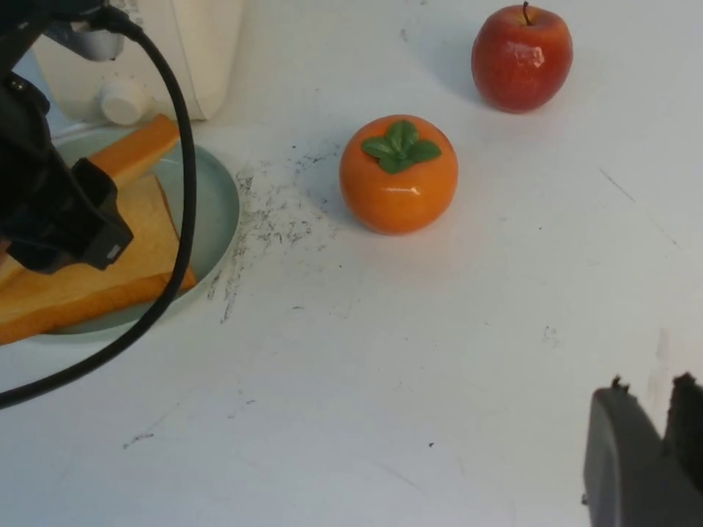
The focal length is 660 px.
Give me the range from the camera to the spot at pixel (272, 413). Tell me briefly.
Roughly 39.8 centimetres.
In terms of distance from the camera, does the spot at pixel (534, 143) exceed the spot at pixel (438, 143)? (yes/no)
Yes.
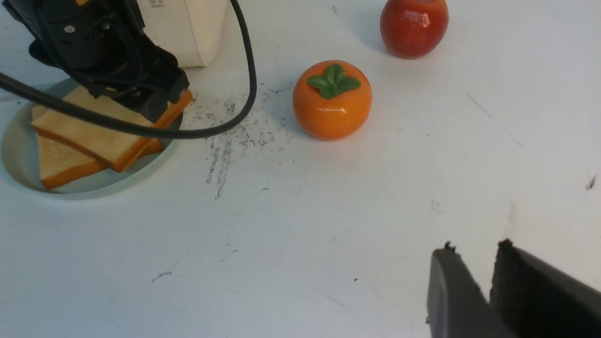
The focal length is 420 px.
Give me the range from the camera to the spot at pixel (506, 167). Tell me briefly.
Roughly 44.0 centimetres.
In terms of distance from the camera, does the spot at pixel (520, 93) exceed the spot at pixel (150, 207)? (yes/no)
Yes.
